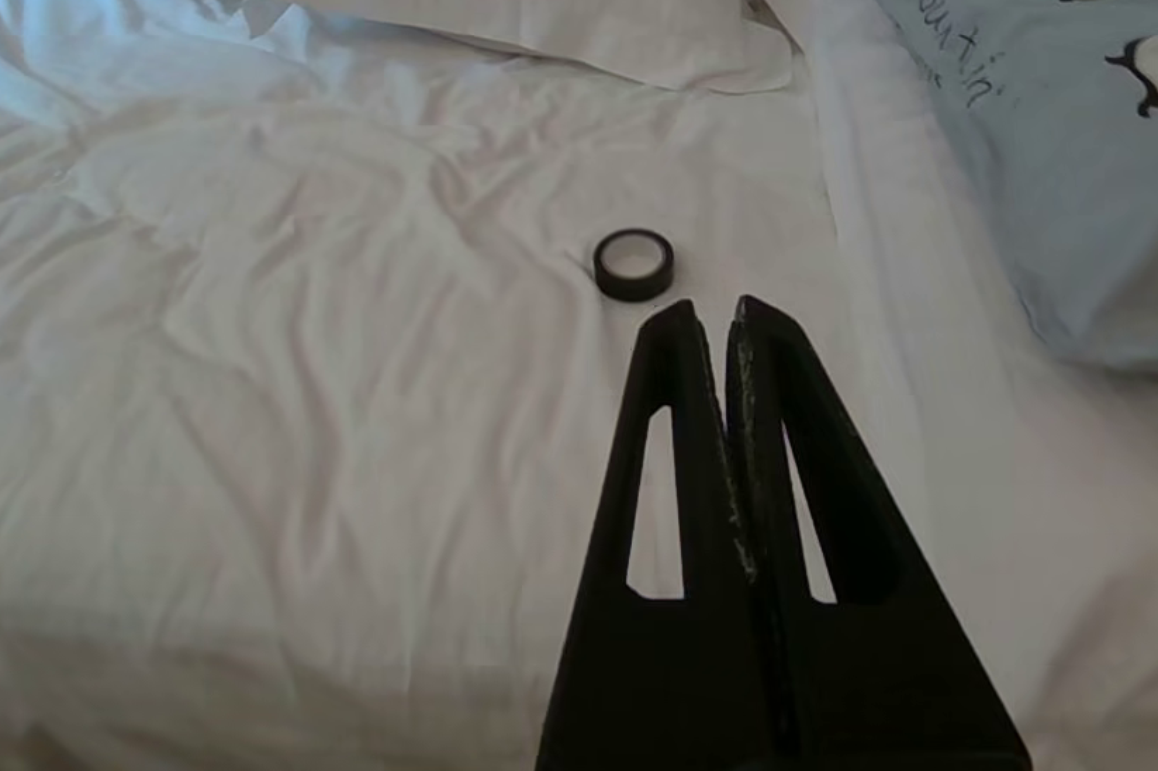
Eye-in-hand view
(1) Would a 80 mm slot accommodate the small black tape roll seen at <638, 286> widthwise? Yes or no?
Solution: Yes
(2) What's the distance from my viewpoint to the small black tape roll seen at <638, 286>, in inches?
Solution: 23.8 in
